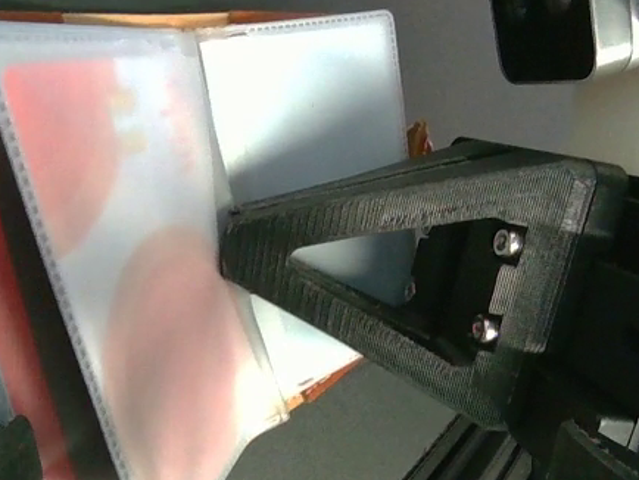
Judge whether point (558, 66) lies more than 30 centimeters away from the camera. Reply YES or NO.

NO

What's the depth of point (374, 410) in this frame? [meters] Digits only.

0.204

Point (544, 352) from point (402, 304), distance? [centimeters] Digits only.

4.2

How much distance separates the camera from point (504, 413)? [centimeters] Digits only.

13.3

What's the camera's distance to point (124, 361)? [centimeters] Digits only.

10.1

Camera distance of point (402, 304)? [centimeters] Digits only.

16.3

